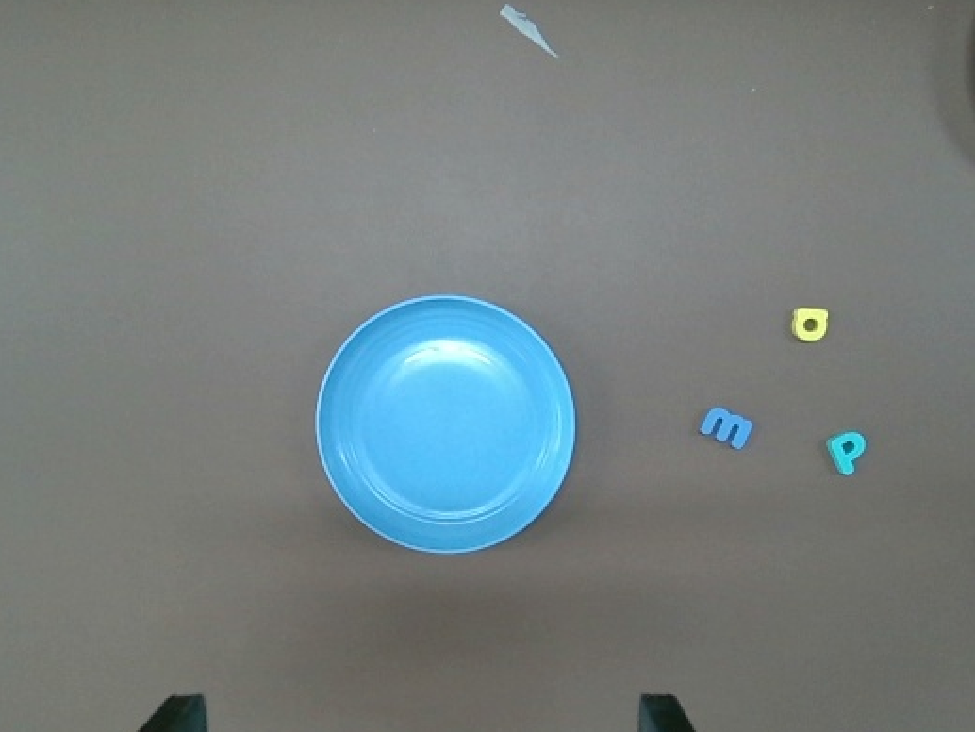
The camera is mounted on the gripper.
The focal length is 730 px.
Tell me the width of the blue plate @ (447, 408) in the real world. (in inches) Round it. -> 8 inches.
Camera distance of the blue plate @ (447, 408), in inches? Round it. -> 23 inches.
